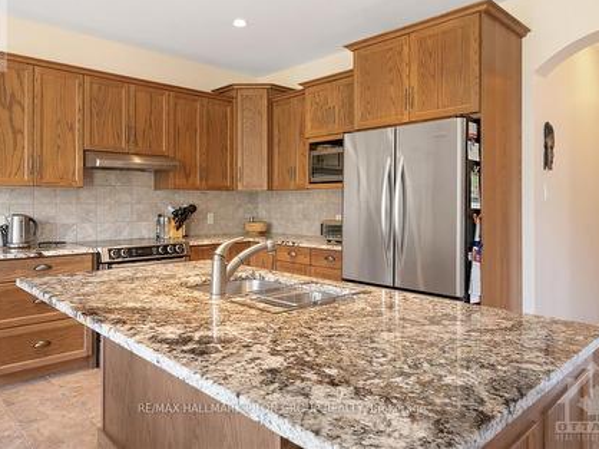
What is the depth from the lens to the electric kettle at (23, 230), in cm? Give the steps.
Opposite edges: (21, 213), (21, 248)
Physical size across the view ≈ 26.2 cm
Apparent size = 248 - 213 = 35 px
Focal length ≈ 450 px
Depth = focal length · physical size / apparent size = 450 · 26.2 / 35 = 336.9 cm
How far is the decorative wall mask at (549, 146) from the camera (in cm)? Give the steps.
Opposite edges: (548, 121), (548, 170)
Physical size across the view ≈ 36.6 cm
Apparent size = 170 - 121 = 49 px
Depth = focal length · physical size / apparent size = 450 · 36.6 / 49 = 336.1 cm
